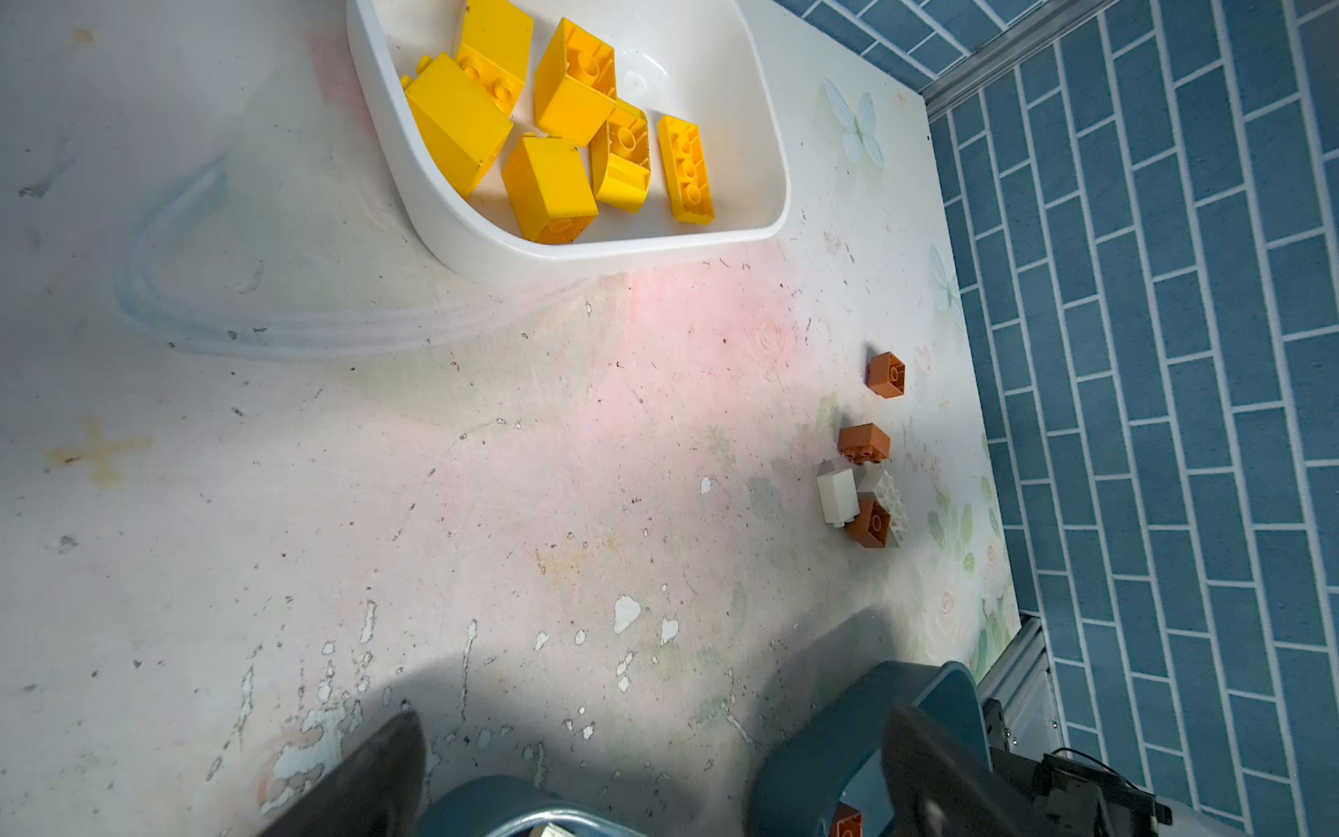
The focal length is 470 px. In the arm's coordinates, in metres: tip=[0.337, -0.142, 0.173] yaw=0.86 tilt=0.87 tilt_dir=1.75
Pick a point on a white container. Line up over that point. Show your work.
White container: at (690, 74)
Going straight down, the gripper lands at: (441, 624)
Offset right in the image ≈ 0.135 m
Offset up in the image ≈ 0.343 m
Image right, in the arm's axes = (cos(yaw), sin(yaw)) = (cos(0.86), sin(0.86)) = (0.652, 0.758)
Image up, in the arm's axes = (-sin(yaw), cos(yaw)) = (-0.758, 0.652)
Move = offset right × image right + offset up × image up = 0.135 × (0.652, 0.758) + 0.343 × (-0.758, 0.652) = (-0.172, 0.326) m
New position = tip + move = (0.337, -0.142) + (-0.172, 0.326) = (0.165, 0.184) m
Length of the move = √((-0.172)² + 0.326²) = 0.369 m
Lined up to begin with (within 0.02 m)? 0.369 ≥ 0.02, so no
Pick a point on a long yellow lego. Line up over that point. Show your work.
Long yellow lego: at (462, 123)
Going straight down, the gripper lands at: (441, 624)
Offset right in the image ≈ -0.016 m (as if seen from straight overhead; perspective puts the point's pixel right of the landing spot)
Offset up in the image ≈ 0.215 m
Image right, in the arm's axes = (cos(yaw), sin(yaw)) = (cos(0.86), sin(0.86)) = (0.652, 0.758)
Image up, in the arm's axes = (-sin(yaw), cos(yaw)) = (-0.758, 0.652)
Move = offset right × image right + offset up × image up = -0.016 × (0.652, 0.758) + 0.215 × (-0.758, 0.652) = (-0.173, 0.128) m
New position = tip + move = (0.337, -0.142) + (-0.173, 0.128) = (0.164, -0.014) m
Length of the move = √((-0.173)² + 0.128²) = 0.215 m
Lined up to begin with (within 0.02 m)? 0.215 ≥ 0.02, so no
